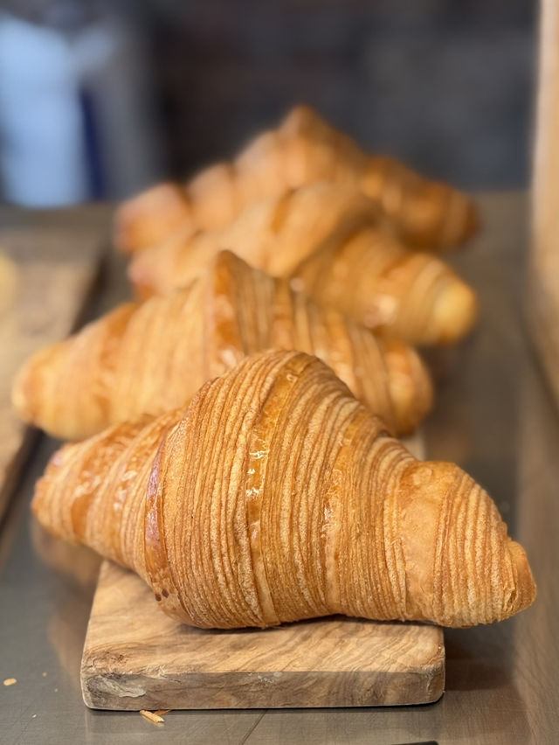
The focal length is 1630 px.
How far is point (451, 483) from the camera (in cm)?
52.8
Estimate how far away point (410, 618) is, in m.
0.528
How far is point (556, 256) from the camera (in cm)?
71.3
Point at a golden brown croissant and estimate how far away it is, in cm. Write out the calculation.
Position in the image: (285, 509)
Endpoints: (51, 463), (526, 558)
Size in the image = √((526 − 51)² + (558 − 463)²) = 484 px
True size ≈ 15.5 cm
Distance = focal length × true size ÷ size in the image = 1630 × 15.5 ÷ 484 = 52.2 cm
